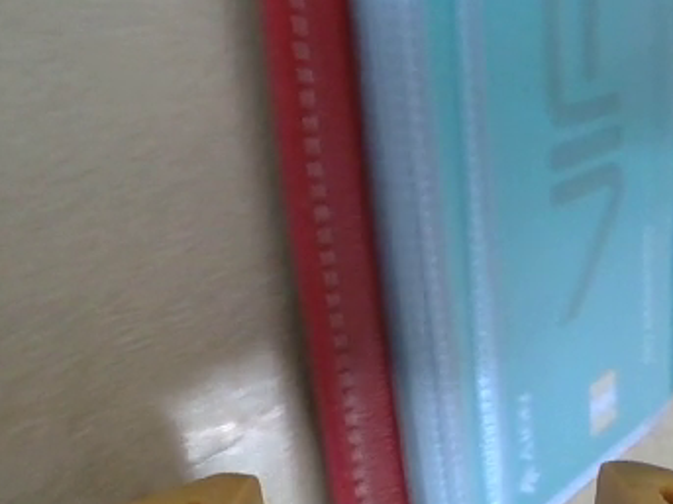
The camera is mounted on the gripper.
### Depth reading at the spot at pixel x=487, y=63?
about 102 mm

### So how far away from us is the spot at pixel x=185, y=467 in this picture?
about 103 mm

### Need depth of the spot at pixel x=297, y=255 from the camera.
about 98 mm

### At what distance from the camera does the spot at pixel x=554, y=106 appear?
about 113 mm

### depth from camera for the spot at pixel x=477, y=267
about 108 mm

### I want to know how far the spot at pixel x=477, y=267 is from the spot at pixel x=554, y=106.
about 28 mm

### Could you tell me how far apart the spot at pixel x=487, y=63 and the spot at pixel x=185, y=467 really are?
about 67 mm

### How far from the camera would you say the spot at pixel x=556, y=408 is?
about 125 mm

